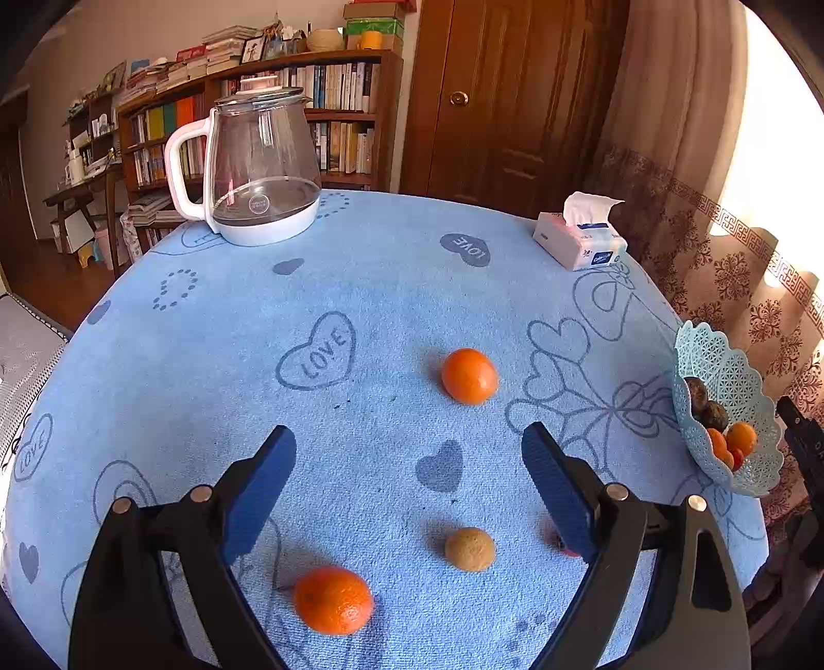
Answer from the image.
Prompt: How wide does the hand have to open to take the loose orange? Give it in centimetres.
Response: About 4.2 cm.

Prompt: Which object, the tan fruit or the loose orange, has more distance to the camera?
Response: the loose orange

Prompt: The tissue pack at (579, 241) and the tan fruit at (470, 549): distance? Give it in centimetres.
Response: Best guess: 37.2 cm.

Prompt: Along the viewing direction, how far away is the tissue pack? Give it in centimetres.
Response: Its depth is about 35.3 cm.

